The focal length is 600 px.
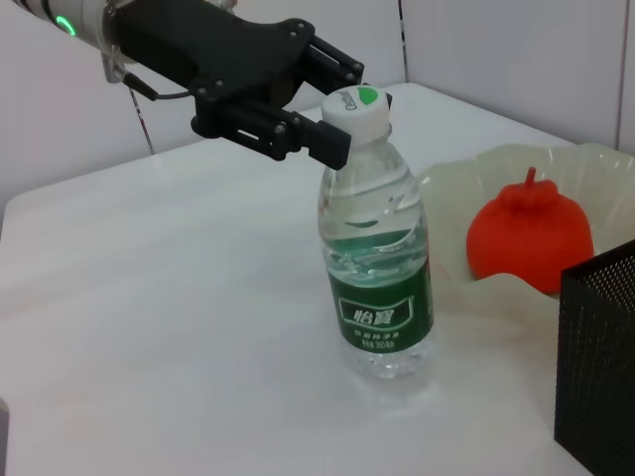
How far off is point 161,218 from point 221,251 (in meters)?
0.12

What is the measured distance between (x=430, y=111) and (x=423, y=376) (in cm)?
50.1

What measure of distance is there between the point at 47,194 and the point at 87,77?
15.8 centimetres

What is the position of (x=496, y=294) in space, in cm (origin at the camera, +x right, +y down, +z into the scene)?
(11.8, 3.7, 41.2)

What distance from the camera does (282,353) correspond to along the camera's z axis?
1.416 ft

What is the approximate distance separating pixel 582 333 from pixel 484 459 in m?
0.10

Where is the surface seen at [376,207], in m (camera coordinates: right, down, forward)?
(0.029, -0.018, 0.332)

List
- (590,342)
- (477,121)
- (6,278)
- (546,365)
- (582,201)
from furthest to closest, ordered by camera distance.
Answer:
(477,121), (6,278), (582,201), (546,365), (590,342)

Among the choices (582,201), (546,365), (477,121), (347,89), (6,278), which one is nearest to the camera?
(347,89)

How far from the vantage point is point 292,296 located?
0.49m

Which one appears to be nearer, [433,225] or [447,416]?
[447,416]

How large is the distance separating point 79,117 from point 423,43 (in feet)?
1.59

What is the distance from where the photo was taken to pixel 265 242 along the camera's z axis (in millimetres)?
577

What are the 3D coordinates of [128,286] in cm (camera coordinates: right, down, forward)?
(-17.8, 4.2, 54.9)

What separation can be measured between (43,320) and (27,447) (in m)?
0.15

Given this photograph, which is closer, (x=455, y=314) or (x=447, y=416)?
(x=447, y=416)

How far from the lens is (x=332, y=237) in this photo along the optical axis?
0.35m

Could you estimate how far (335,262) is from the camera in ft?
1.16

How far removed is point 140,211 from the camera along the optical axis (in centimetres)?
68.5

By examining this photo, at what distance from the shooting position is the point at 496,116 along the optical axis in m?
0.75

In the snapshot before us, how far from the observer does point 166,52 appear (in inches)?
12.64

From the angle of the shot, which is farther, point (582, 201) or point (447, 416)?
point (582, 201)

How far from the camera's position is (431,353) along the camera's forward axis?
1.326 feet
